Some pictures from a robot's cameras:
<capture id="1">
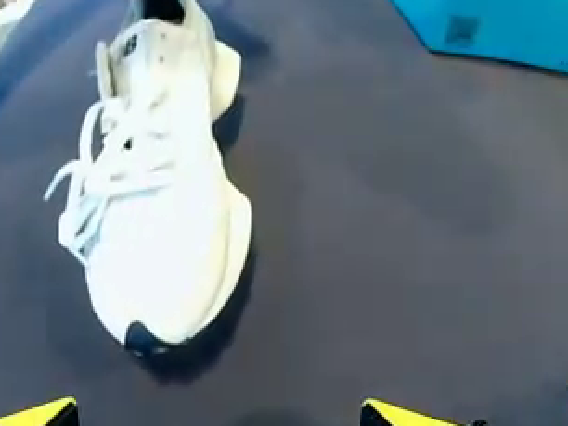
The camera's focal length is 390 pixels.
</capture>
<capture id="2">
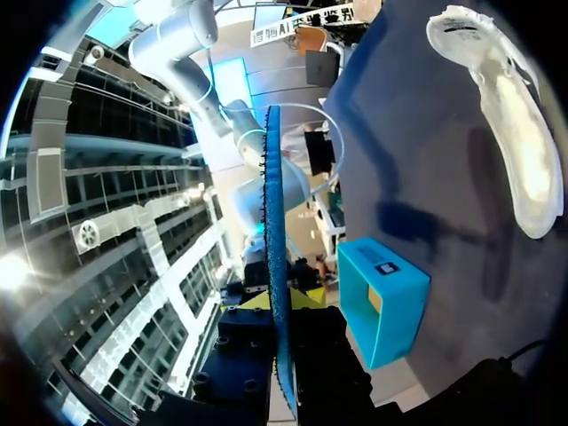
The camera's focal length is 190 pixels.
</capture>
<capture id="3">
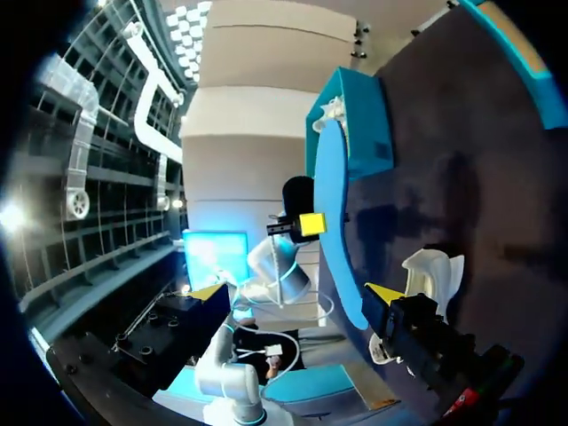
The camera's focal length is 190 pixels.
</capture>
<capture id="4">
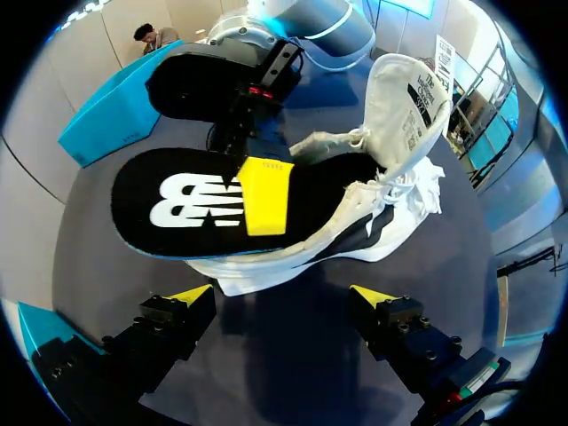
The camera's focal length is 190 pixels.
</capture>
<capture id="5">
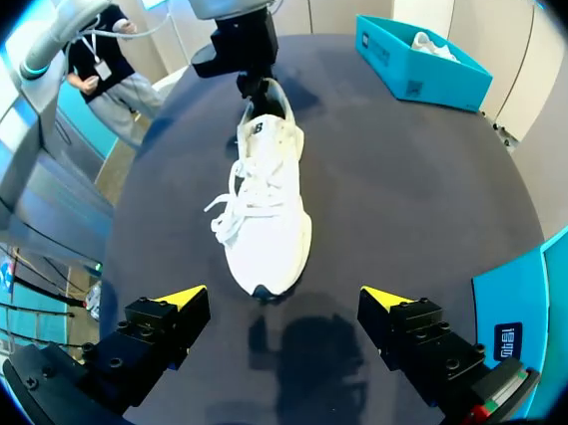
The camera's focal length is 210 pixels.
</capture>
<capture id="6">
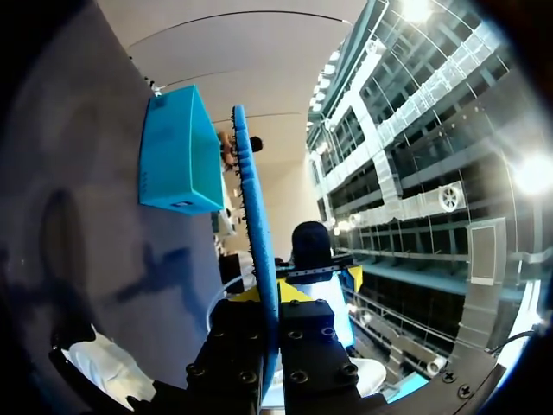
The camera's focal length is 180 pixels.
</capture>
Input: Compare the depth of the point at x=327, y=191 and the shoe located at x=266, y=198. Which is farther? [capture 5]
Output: The point at x=327, y=191
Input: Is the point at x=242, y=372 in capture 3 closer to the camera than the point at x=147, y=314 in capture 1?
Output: No
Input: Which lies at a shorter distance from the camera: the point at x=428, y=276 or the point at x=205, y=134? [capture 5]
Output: The point at x=428, y=276
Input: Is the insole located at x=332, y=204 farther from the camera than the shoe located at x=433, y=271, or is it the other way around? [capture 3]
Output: The shoe
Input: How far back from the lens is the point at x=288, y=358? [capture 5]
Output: 209 millimeters
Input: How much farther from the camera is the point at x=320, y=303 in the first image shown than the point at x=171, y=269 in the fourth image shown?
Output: 89 millimeters
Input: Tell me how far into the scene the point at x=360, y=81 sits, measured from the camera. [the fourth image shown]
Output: 352 millimeters
